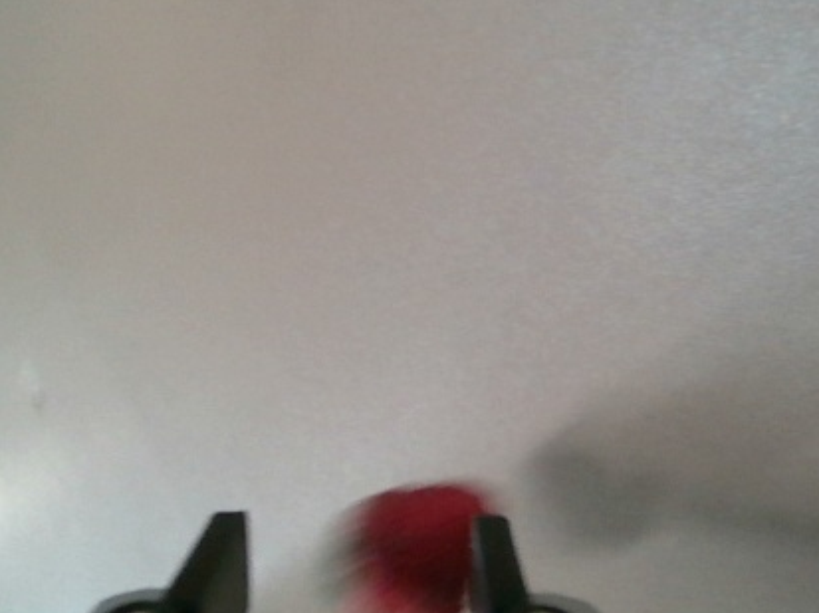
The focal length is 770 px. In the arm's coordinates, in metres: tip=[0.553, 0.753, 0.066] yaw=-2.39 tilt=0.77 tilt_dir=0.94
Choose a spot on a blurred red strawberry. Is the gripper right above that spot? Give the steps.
Blurred red strawberry: pixel (409, 560)
Going straight down, the gripper lands at: (363, 556)
Gap right in the picture: about 0.013 m
Gap up in the picture: about 0.003 m
Picture right, in the arm's axes = (cos(yaw), sin(yaw)) = (cos(-2.39), sin(-2.39)) = (-0.731, -0.683)
Picture up, in the arm's axes = (-sin(yaw), cos(yaw)) = (0.683, -0.731)
Move = gap right * picture right + gap up * picture up = 0.013 * (-0.731, -0.683) + 0.003 * (0.683, -0.731) = (-0.007, -0.011) m
New position = tip + move = (0.553, 0.753) + (-0.007, -0.011) = (0.546, 0.742) m
Distance to move = sqrt((-0.007)^2 + (-0.011)^2) = 0.013 m
Lined up (within 0.02 m)? 0.013 < 0.02, so yes
